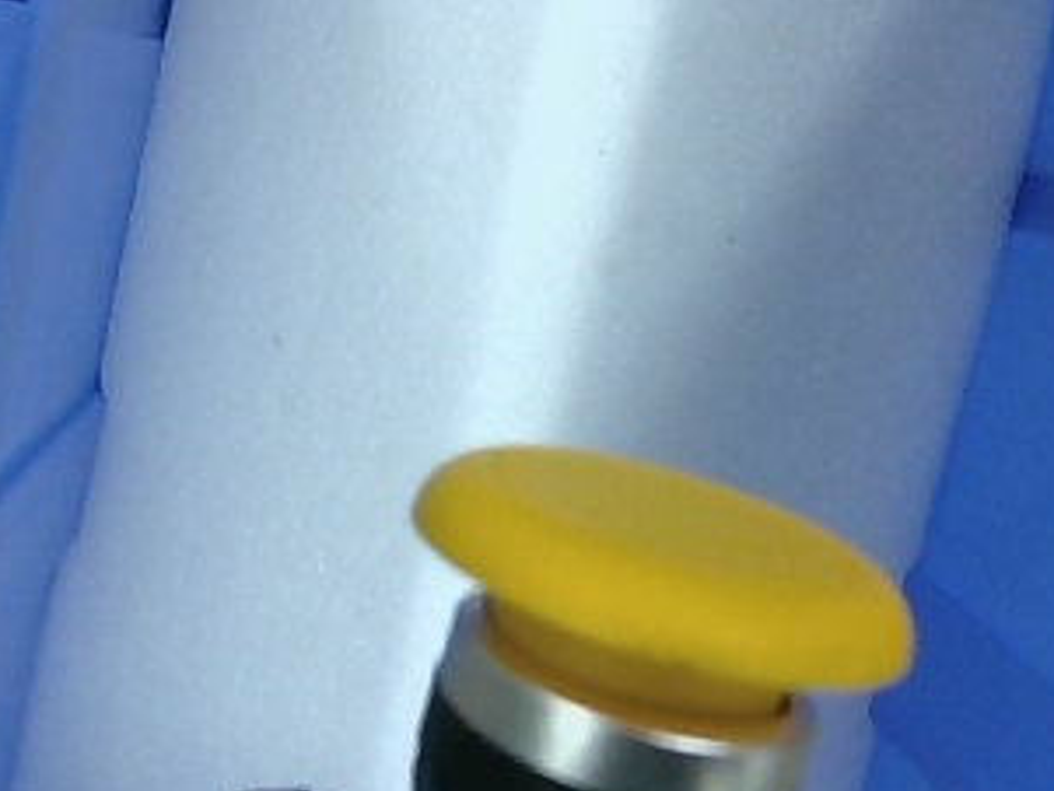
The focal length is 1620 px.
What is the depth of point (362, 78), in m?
0.328
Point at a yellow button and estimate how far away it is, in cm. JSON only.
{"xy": [660, 593], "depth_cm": 13.2}
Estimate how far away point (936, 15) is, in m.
0.324
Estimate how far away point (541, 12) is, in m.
0.326
